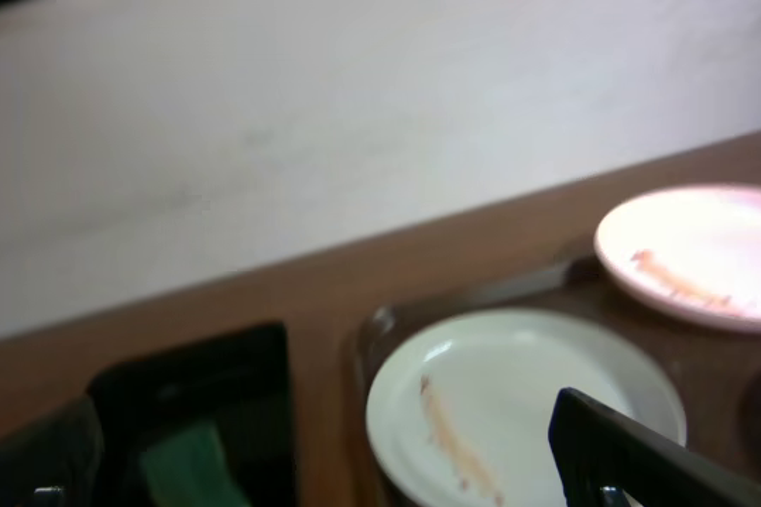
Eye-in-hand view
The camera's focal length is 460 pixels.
(1) From the tips of the fingers, how far forward along the approach axis is the green sponge, in mm? Roughly is fine.
Solution: 142 mm
(2) In this image, is the streaked round white plate at 499,359 less than 140 mm from the tips of the fingers? Return a boolean.
Solution: false
(3) In the gripper's own frame, what is the left/right and up/down move toward the green sponge, in mm? Roughly is fine.
Solution: left: 97 mm / down: 191 mm
